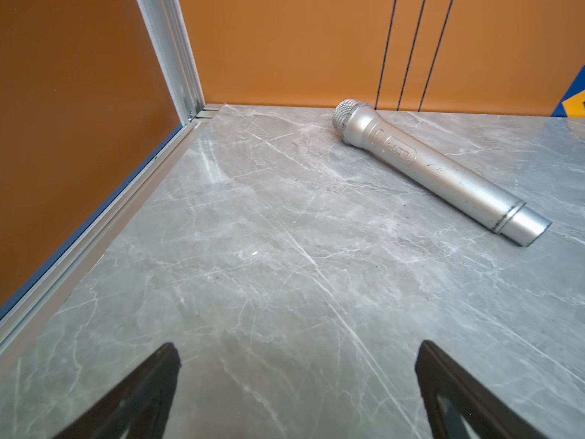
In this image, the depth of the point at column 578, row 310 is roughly 6.5 inches.
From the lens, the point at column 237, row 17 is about 14.7 inches away.
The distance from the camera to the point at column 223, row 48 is 16.0 inches.
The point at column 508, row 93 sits 14.7 inches from the camera.
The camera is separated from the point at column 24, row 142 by 9.1 inches.
